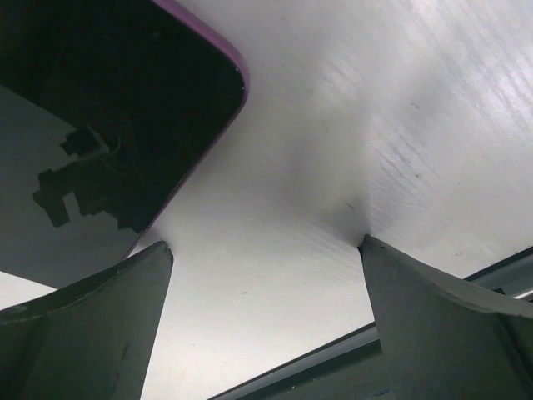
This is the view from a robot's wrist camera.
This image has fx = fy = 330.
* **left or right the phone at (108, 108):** Left
